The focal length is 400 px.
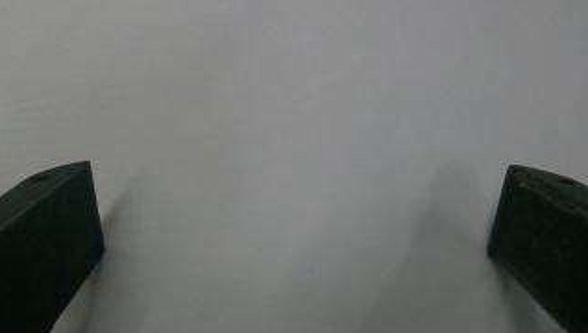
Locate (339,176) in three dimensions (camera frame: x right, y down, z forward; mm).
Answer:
(14, 3, 127)

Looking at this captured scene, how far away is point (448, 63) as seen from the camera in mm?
151

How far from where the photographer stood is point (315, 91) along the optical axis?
141mm

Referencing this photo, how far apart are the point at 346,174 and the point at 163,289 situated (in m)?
0.064

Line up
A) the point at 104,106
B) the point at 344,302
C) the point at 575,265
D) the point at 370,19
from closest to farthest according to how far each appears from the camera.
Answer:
the point at 575,265, the point at 344,302, the point at 104,106, the point at 370,19

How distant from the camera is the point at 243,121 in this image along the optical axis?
133 mm

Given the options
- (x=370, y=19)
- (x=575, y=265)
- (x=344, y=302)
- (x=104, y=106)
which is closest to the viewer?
(x=575, y=265)

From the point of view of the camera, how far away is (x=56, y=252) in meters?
0.076

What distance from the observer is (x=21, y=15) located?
147 mm

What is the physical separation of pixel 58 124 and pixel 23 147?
0.013m

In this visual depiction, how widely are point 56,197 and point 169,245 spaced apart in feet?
0.138

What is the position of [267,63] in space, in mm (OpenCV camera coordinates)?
(-10, -36, 145)

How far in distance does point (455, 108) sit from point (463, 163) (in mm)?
21

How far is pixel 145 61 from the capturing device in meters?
0.141

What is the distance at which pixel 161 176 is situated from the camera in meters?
0.123

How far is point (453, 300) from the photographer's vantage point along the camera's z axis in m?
0.112

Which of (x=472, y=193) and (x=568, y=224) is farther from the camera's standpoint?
(x=472, y=193)

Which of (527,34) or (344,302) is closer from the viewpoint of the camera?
(344,302)

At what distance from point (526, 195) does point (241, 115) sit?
0.279 feet

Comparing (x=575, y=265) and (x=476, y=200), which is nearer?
(x=575, y=265)

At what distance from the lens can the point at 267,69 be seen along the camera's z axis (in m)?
0.144

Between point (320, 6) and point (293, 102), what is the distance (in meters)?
0.046

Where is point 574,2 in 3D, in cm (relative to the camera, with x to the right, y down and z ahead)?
(11.1, -6.5, 17.0)
